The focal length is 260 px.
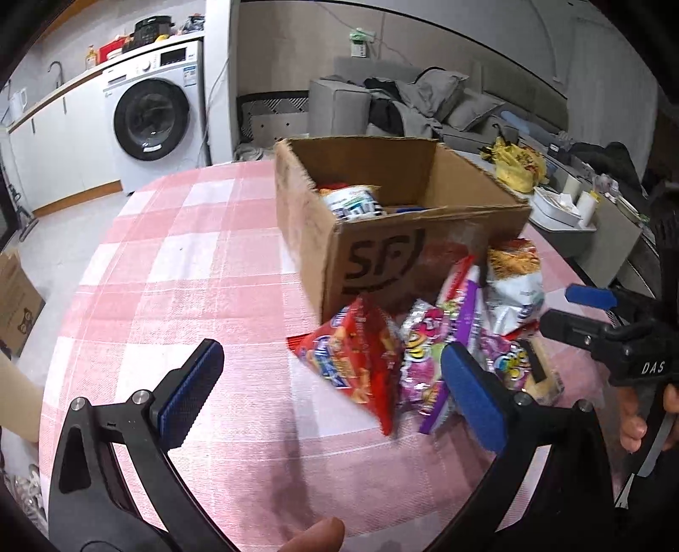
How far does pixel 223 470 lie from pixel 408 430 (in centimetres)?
16.8

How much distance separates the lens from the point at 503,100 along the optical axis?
7.830ft

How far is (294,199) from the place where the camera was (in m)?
0.279

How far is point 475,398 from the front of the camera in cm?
7.5

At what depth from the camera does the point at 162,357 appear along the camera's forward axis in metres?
0.225

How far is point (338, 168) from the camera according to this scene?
367mm

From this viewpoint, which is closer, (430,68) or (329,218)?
(329,218)

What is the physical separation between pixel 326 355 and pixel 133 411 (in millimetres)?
163

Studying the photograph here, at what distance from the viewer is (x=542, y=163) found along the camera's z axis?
1090mm

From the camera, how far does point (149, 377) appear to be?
0.205 metres

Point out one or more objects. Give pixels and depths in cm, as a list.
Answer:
- white washing machine [155,117]: 139.3 cm
- table [204,272]: 32.1 cm

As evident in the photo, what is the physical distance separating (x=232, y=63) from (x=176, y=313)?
6.863 feet

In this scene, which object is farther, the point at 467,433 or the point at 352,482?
the point at 467,433

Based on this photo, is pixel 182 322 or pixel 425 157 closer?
pixel 182 322

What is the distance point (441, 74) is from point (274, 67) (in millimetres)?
1675

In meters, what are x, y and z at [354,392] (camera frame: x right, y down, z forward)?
(0.019, 0.095, 0.188)

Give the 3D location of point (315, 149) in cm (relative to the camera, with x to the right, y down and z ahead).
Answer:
(-2.1, -16.9, 33.9)

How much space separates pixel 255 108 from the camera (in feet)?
7.392
